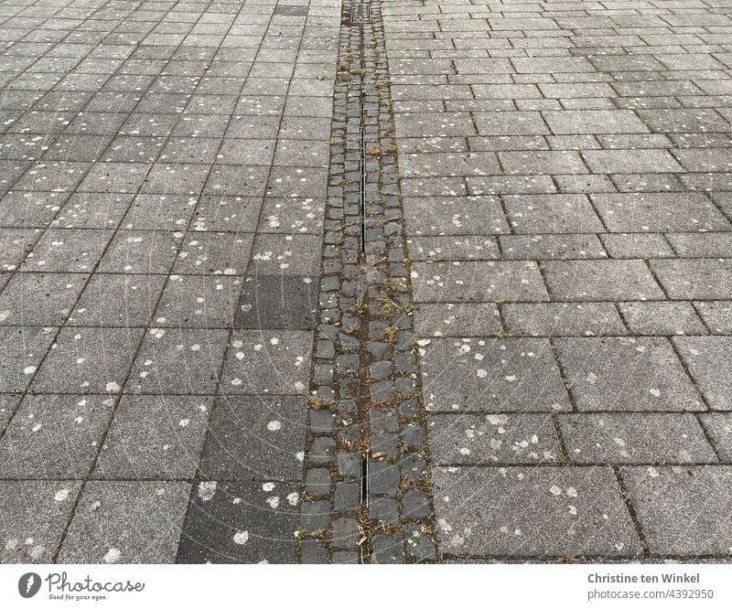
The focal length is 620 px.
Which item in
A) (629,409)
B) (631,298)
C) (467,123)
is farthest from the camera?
(467,123)

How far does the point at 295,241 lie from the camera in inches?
198

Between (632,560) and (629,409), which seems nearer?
(632,560)

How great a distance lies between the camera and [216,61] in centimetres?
858

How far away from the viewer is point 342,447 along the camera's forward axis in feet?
11.2

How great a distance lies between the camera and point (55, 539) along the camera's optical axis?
9.59 feet

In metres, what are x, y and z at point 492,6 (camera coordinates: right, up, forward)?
(2.25, 5.29, 10.94)

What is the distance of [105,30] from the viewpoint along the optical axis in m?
9.59

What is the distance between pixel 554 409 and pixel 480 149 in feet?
11.7

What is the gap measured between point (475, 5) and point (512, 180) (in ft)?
21.9

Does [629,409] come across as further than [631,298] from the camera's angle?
No

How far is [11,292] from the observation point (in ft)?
14.6

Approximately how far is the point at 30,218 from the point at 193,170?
1.50 meters

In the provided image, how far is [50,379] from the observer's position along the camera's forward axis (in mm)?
3750

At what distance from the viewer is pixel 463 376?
3.82 m

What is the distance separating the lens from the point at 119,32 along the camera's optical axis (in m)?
9.53

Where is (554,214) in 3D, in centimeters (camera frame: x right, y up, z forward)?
(164, 78, 535)

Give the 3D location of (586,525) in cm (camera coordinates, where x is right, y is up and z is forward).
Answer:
(107, -108, 300)

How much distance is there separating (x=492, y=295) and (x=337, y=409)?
152 cm

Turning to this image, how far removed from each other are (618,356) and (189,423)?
8.74 ft

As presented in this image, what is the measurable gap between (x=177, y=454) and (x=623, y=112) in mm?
6294

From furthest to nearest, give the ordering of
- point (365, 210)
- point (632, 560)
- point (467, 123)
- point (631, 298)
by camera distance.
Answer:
point (467, 123) → point (365, 210) → point (631, 298) → point (632, 560)

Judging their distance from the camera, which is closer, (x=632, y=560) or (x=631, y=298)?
(x=632, y=560)
